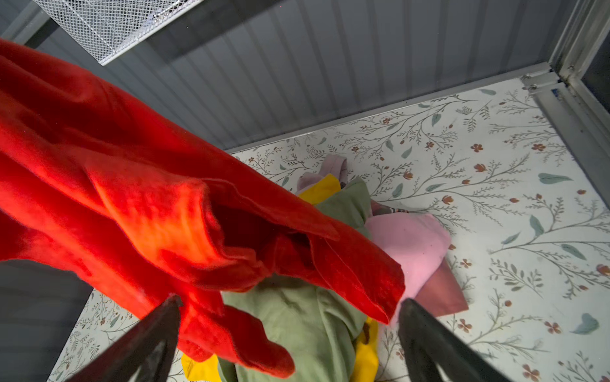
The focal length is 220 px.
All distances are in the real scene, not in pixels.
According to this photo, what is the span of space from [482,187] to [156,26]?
55.7 cm

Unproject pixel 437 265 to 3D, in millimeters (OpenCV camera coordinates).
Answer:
(175, 93, 309)

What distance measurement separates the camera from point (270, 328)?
0.248 metres

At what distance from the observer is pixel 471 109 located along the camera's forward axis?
0.443 meters

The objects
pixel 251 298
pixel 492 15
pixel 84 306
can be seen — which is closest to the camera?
pixel 251 298

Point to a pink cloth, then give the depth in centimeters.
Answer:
(411,244), 32.1 centimeters

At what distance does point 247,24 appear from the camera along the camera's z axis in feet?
1.385

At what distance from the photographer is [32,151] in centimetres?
7.6

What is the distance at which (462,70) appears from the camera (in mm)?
478

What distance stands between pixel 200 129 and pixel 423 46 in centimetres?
61.9

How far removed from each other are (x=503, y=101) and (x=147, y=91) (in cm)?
81.5

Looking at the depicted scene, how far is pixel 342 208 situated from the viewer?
285 millimetres

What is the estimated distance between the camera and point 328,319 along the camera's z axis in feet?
0.779

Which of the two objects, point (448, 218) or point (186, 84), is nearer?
point (448, 218)

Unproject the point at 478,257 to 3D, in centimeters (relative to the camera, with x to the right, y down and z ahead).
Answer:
(24.3, 8.8, 33.2)

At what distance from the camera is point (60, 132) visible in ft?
0.301

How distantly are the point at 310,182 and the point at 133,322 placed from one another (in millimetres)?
533

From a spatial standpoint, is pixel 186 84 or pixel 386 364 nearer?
pixel 386 364
